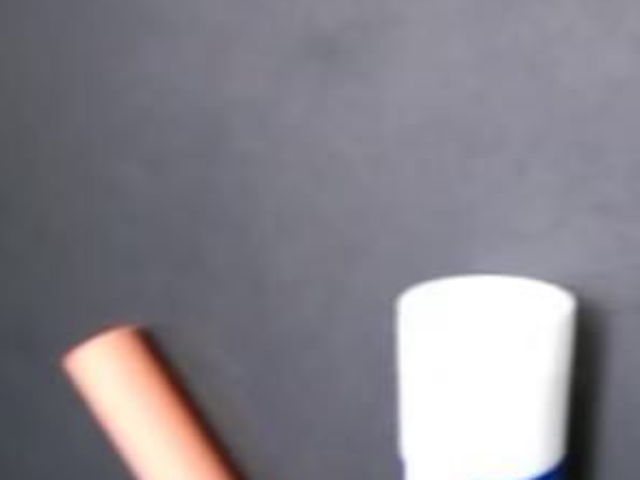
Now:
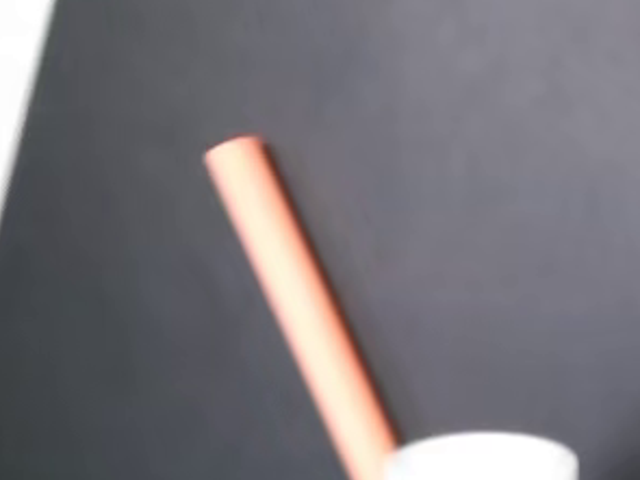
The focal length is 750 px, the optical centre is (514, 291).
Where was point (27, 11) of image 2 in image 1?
out of view
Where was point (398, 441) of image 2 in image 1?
out of view
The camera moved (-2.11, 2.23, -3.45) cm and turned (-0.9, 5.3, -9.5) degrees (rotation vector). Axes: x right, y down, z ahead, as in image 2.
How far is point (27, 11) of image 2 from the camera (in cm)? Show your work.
Match in image 1: out of view, so can't triangulate
Estimated depth ~ 14.6 cm
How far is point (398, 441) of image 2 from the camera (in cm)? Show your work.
Match in image 1: out of view, so can't triangulate
Estimated depth ~ 14.4 cm
